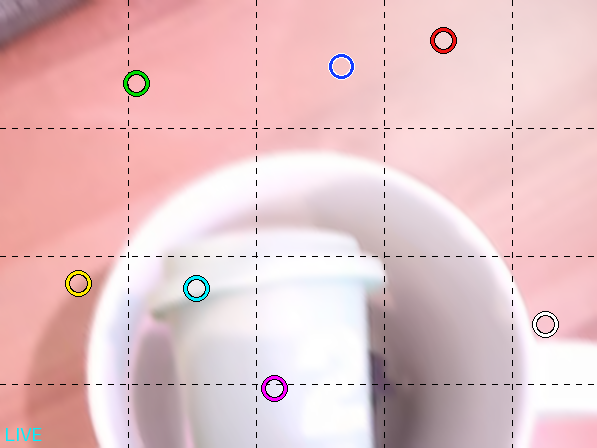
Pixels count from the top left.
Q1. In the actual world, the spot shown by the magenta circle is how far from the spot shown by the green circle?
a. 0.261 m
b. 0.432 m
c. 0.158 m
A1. c

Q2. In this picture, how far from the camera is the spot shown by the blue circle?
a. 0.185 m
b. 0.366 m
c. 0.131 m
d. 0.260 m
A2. d

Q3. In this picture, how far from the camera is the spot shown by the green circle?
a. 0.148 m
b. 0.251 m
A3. b

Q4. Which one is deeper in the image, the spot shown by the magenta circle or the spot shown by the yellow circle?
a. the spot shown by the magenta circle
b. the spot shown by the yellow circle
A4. b

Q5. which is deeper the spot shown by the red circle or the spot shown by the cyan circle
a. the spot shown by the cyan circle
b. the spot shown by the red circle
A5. b

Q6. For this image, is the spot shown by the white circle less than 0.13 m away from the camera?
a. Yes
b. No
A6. b

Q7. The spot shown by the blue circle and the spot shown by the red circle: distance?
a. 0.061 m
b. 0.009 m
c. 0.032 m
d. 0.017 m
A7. c

